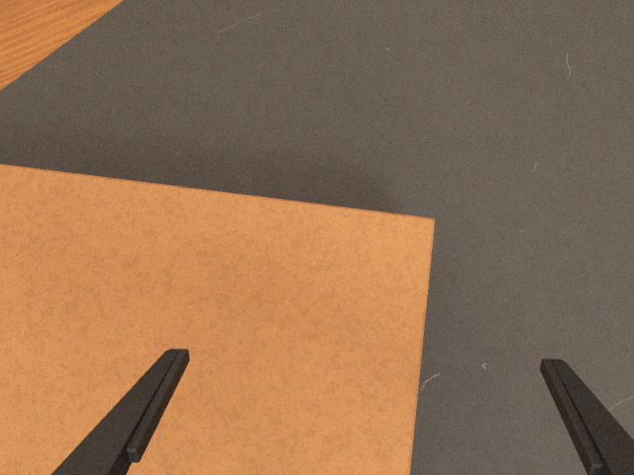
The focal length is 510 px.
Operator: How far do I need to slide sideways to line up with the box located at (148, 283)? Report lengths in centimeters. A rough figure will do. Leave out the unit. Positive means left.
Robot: 7
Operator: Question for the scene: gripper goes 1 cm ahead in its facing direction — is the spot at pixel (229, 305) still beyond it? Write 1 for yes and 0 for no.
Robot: 1
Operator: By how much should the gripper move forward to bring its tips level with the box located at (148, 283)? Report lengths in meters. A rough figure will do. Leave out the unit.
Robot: 0.03
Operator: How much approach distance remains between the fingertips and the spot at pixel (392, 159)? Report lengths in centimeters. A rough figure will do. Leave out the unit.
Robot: 11
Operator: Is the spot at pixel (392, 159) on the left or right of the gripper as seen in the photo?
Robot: right
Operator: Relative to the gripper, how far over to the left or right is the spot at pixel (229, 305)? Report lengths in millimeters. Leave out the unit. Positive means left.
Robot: 43
